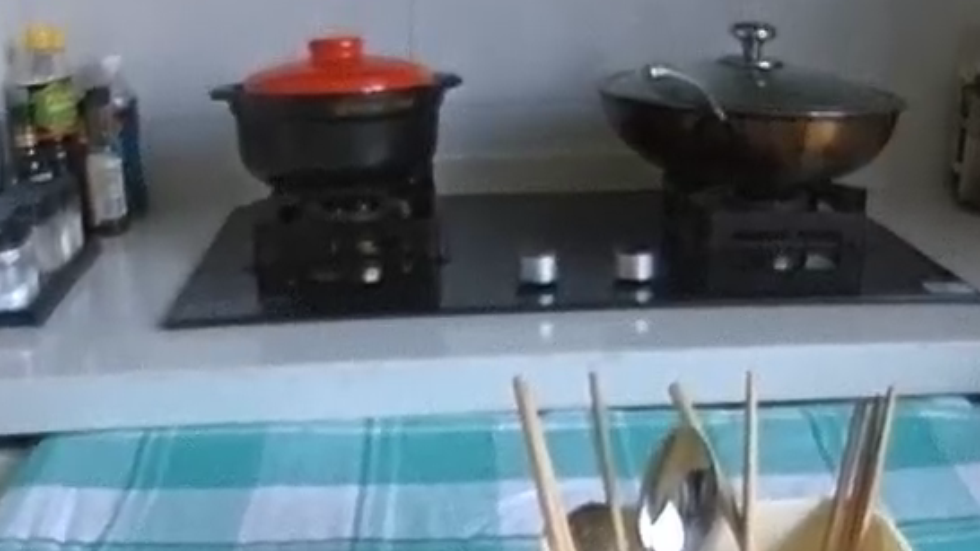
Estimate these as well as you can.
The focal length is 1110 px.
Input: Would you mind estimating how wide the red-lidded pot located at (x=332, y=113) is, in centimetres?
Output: Around 19.9 cm.
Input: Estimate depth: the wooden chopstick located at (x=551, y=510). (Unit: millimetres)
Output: Around 477 mm.
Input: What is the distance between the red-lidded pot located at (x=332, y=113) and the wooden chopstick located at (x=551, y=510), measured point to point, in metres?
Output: Around 0.634 m.
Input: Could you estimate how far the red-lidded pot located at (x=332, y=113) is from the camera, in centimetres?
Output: Around 99.7 cm.
